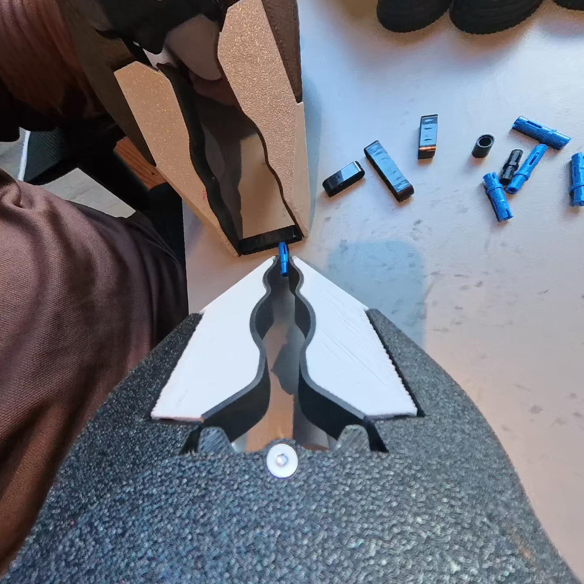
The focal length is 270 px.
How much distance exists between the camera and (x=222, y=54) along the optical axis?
112mm

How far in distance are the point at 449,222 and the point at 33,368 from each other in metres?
0.246

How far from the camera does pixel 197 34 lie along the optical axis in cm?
12.6

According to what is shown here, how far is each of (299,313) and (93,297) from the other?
0.170m

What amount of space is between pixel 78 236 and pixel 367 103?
23.2 cm

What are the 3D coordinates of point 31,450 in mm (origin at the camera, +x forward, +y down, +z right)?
(152, 90, -150)

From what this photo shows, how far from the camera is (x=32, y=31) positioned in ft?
0.675

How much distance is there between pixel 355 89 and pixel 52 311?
24.1cm

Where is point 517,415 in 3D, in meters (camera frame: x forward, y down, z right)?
(0.113, 0.050, 0.091)

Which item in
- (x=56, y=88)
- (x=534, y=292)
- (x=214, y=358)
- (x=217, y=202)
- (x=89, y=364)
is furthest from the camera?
(x=56, y=88)

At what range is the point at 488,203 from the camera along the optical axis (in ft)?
0.436

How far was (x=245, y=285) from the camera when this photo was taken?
11.0 centimetres

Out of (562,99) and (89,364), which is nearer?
(562,99)

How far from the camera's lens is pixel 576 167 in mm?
121

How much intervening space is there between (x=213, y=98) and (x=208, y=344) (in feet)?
0.531

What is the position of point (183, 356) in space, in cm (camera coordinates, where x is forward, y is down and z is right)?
(7.8, 1.9, -3.2)

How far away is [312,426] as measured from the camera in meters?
0.137

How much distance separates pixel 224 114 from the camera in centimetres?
20.3

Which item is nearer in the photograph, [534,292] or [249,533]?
[249,533]

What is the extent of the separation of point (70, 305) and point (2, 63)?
0.760 ft

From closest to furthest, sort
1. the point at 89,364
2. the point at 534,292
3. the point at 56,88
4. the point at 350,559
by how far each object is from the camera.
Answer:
the point at 350,559
the point at 534,292
the point at 89,364
the point at 56,88

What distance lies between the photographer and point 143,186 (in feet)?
1.378

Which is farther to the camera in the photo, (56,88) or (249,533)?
(56,88)
